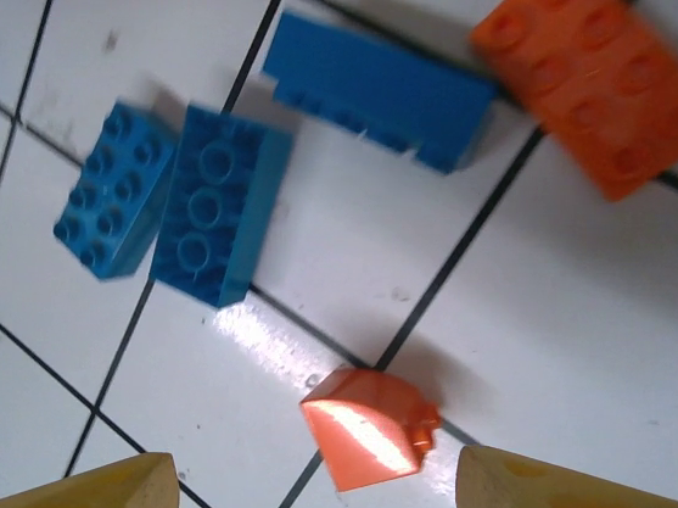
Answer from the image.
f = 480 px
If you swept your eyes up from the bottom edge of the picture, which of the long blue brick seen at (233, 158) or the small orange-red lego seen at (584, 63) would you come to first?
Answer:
the long blue brick
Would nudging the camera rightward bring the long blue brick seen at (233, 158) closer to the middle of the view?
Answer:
no
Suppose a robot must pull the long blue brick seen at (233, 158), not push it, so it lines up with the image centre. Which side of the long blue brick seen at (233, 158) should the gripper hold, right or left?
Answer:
right
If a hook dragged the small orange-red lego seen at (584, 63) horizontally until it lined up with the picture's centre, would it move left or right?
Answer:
left
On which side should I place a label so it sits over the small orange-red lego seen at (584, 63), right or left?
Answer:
right
